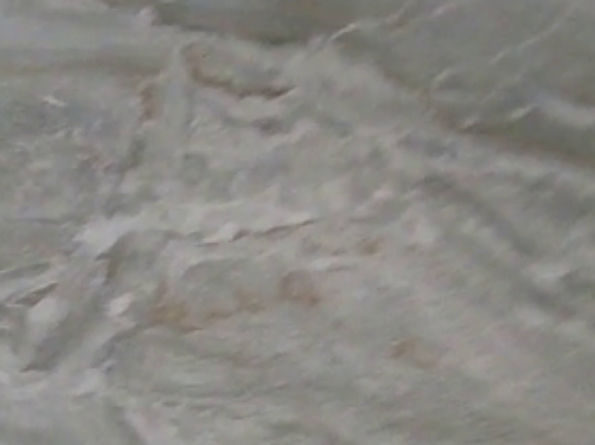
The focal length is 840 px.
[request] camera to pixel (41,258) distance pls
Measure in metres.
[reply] 0.286
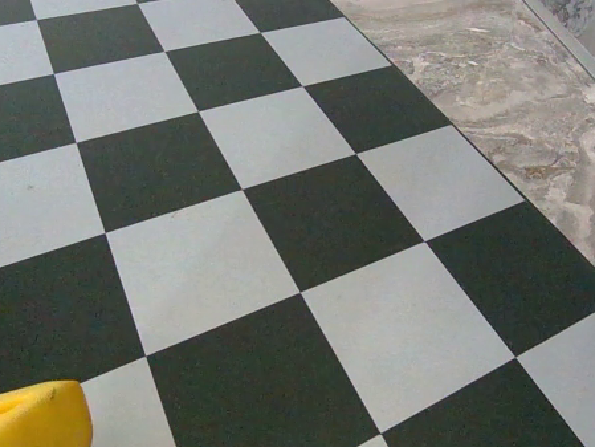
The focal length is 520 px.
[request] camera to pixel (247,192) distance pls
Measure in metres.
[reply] 0.156
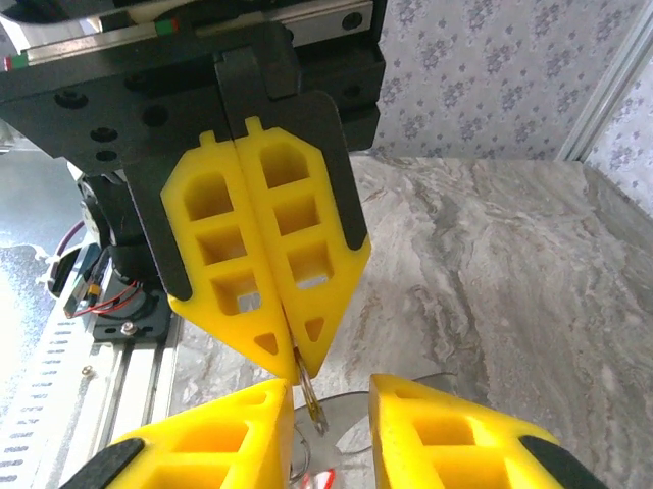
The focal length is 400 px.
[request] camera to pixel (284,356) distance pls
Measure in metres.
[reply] 0.098
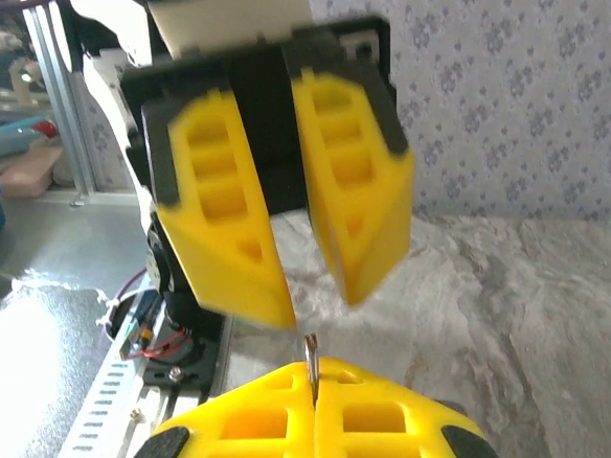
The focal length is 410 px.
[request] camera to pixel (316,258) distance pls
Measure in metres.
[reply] 0.604
